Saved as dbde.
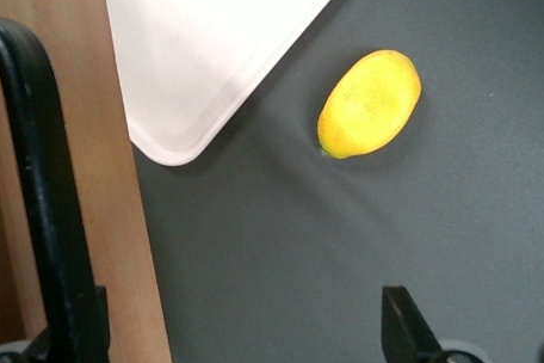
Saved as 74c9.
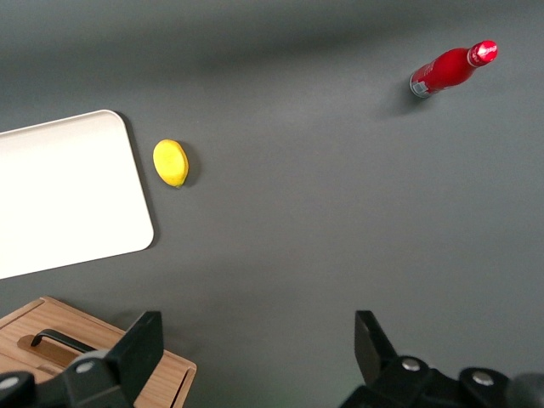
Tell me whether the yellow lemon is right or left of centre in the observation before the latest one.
right
